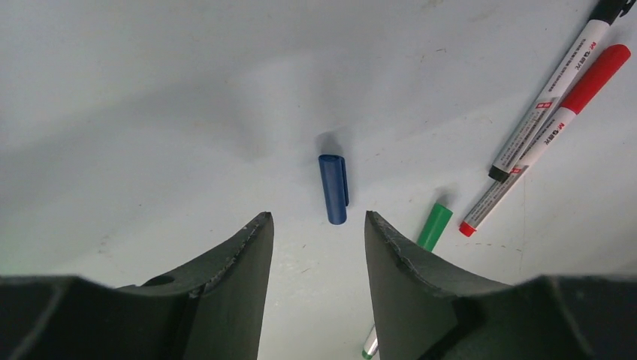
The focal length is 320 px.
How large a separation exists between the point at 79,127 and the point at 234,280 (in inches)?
4.22

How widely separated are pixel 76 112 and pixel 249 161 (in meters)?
0.074

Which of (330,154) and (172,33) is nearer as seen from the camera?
(172,33)

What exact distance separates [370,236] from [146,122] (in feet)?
0.356

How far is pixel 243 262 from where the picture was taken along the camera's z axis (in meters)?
0.091

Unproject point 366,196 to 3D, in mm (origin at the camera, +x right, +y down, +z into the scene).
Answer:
(28, 10, 193)

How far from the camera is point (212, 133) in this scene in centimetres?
15.2

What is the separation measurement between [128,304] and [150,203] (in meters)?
0.129

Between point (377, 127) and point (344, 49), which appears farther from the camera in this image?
point (377, 127)

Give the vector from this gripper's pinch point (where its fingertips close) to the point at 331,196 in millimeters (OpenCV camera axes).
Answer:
(8, -10, 28)

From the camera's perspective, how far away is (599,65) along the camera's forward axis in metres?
0.191

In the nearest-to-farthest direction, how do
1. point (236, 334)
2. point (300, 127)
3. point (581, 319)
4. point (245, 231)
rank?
point (581, 319)
point (236, 334)
point (245, 231)
point (300, 127)

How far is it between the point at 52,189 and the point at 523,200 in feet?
0.932

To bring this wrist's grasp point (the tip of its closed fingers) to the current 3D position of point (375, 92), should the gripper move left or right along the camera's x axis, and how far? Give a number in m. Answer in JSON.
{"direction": "right", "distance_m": 0.029}

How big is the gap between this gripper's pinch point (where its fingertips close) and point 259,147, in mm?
47

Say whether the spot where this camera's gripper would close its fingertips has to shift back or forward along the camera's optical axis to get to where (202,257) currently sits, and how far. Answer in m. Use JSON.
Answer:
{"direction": "back", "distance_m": 0.057}

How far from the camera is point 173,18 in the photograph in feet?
0.418

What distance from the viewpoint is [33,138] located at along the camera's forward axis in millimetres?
133

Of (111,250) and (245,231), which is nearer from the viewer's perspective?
(245,231)

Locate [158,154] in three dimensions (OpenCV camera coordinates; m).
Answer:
(-0.076, -0.012, 0.149)

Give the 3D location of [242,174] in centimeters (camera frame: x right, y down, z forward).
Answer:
(-4.0, -0.3, 16.5)

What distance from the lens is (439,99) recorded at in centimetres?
17.8

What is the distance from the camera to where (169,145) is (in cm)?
14.9

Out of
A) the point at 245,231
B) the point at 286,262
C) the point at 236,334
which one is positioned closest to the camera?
the point at 236,334

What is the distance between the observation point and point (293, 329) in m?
0.229

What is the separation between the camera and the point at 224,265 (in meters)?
0.084

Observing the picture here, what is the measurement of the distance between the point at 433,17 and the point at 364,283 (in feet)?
0.559
